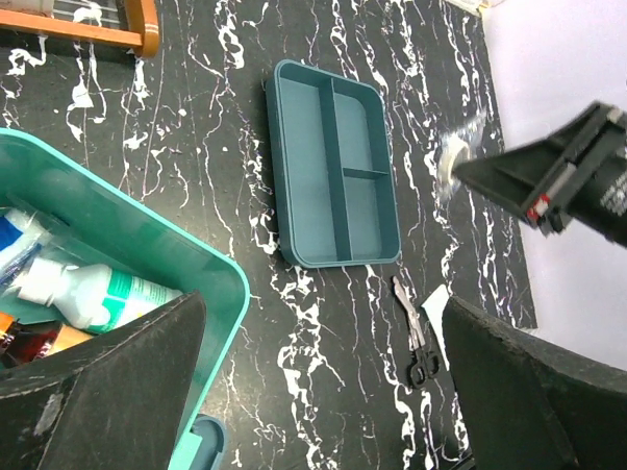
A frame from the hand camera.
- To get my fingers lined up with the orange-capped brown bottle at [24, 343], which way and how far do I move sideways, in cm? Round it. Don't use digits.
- Left: eighteen centimetres
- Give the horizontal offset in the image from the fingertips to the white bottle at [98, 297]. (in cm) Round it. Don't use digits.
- Left: fifteen centimetres
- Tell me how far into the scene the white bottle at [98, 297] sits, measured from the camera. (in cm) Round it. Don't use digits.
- Twenty-six centimetres
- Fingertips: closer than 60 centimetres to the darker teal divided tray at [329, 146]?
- Yes
